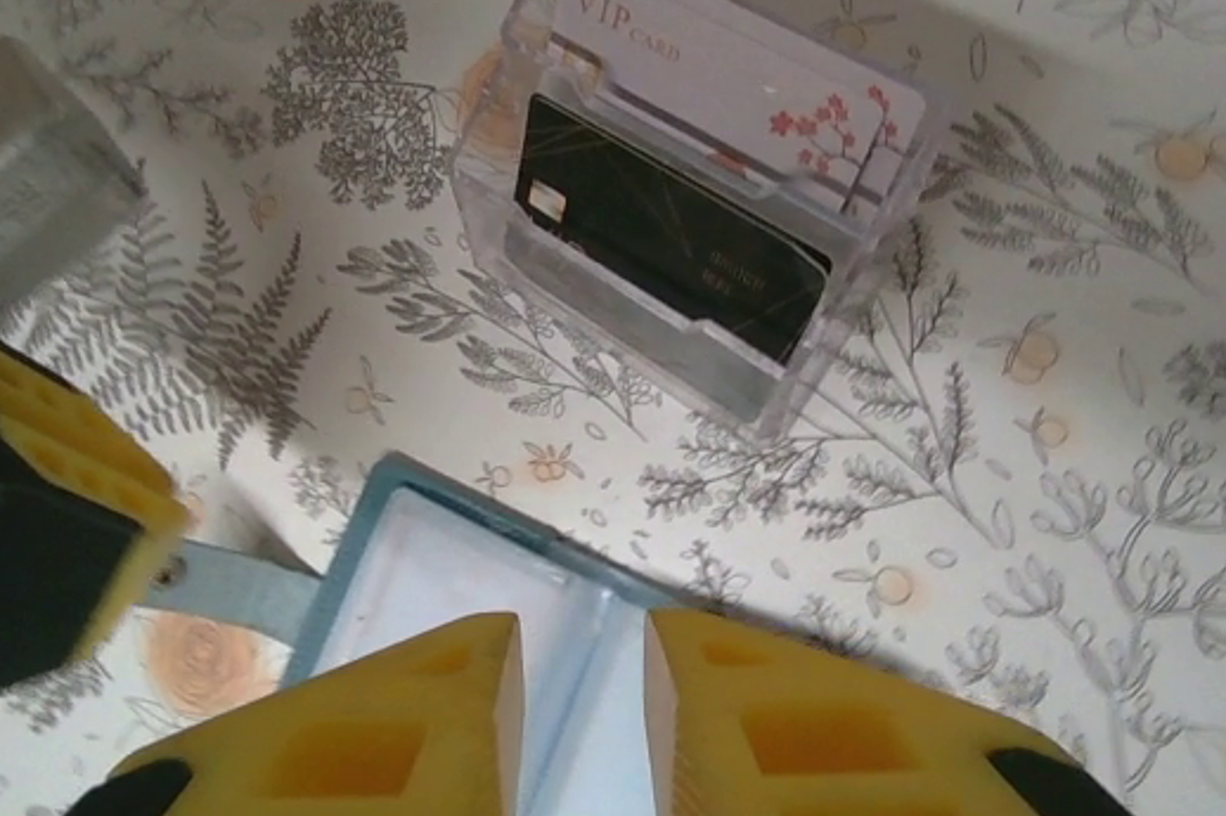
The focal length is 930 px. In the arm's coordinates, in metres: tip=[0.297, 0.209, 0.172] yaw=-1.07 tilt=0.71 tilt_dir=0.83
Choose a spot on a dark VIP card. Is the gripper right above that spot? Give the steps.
Dark VIP card: pixel (685, 242)
Spot straight below the gripper: (741, 563)
Error right in the picture ≈ -0.006 m
Error up in the picture ≈ 0.077 m
Picture right, in the arm's axes = (cos(yaw), sin(yaw)) = (cos(-1.07), sin(-1.07)) = (0.480, -0.877)
Picture up, in the arm's axes = (-sin(yaw), cos(yaw)) = (0.877, 0.480)
Move = error right × picture right + error up × picture up = -0.006 × (0.480, -0.877) + 0.077 × (0.877, 0.480) = (0.065, 0.042) m
Goal = tip + move = (0.297, 0.209) + (0.065, 0.042) = (0.362, 0.251) m
Distance to move = √(0.065² + 0.042²) = 0.077 m
Lined up (within 0.02 m)? 0.077 ≥ 0.02, so no
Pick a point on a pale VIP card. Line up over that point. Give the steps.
Pale VIP card: pixel (715, 81)
Spot straight below the gripper: (741, 563)
Error right in the picture ≈ 0.006 m, ignoring height (the point only appears left of the landing spot because of the viewpoint)
Error up in the picture ≈ 0.109 m
Picture right, in the arm's axes = (cos(yaw), sin(yaw)) = (cos(-1.07), sin(-1.07)) = (0.480, -0.877)
Picture up, in the arm's axes = (-sin(yaw), cos(yaw)) = (0.877, 0.480)
Move = error right × picture right + error up × picture up = 0.006 × (0.480, -0.877) + 0.109 × (0.877, 0.480) = (0.098, 0.047) m
Goal = tip + move = (0.297, 0.209) + (0.098, 0.047) = (0.395, 0.256) m
Distance to move = √(0.098² + 0.047²) = 0.109 m
Lined up already (within 0.02 m)? 0.109 ≥ 0.02, so no
